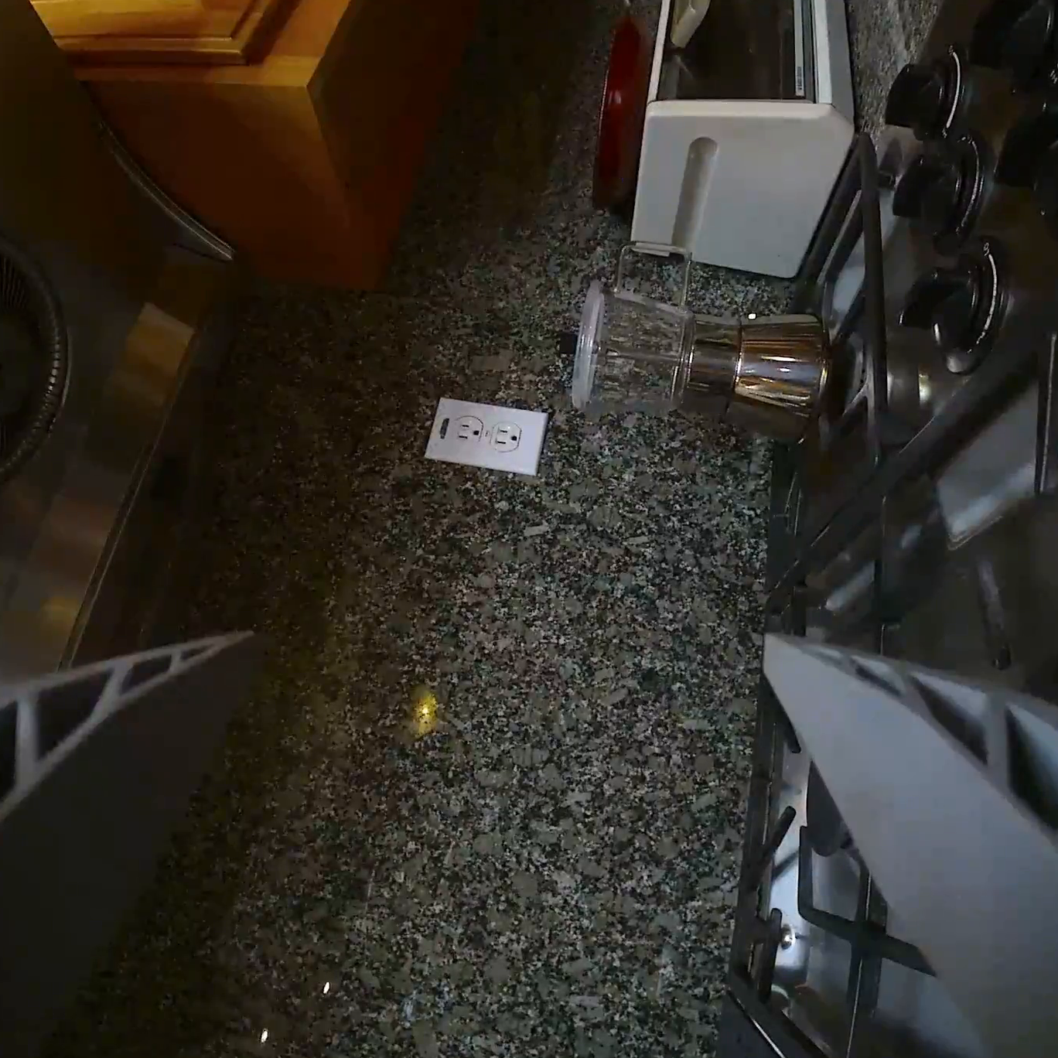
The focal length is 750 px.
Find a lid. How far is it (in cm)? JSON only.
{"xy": [595, 298], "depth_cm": 55.8}
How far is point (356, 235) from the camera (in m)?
0.759
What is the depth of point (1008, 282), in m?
0.313
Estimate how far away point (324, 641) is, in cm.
67.5
